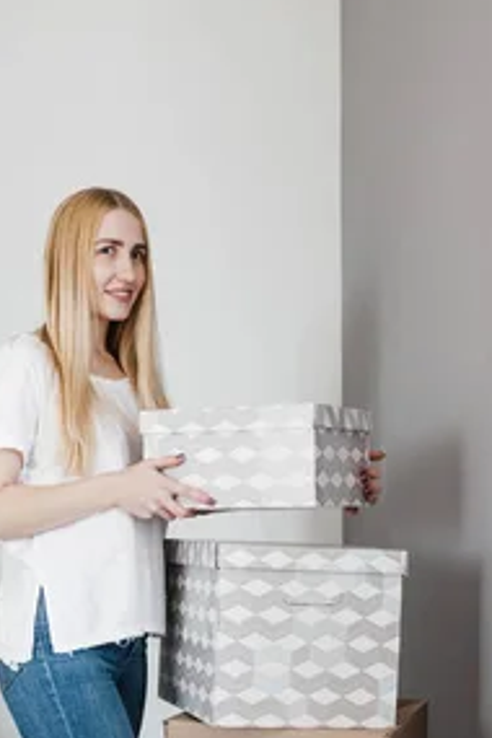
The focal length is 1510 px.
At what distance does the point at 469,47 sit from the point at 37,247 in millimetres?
1156

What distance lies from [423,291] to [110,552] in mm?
901

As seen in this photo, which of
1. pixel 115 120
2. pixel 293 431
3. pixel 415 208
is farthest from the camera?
pixel 115 120

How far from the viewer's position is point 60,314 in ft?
7.56

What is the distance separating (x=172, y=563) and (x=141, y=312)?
402 millimetres

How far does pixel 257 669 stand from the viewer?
217 cm

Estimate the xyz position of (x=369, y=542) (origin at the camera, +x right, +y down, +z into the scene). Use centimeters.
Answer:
(26, 36, 315)

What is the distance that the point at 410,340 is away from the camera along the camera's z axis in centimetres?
290

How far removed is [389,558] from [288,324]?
1.31m

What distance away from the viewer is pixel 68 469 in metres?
2.26

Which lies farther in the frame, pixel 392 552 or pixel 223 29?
pixel 223 29

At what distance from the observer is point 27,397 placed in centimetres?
223

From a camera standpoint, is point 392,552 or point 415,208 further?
point 415,208

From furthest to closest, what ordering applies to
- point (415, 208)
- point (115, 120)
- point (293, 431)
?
point (115, 120), point (415, 208), point (293, 431)

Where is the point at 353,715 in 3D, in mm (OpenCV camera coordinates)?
(159, 508, 2188)

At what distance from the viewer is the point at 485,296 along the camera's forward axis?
8.16 ft

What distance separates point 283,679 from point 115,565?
30 centimetres

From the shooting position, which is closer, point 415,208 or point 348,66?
point 415,208

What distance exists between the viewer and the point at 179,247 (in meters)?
3.42

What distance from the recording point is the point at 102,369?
2.38 meters

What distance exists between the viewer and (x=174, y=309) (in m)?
3.41

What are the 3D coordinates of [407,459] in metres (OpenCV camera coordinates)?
(0.31, 0.17, 2.87)

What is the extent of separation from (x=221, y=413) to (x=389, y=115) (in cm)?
113
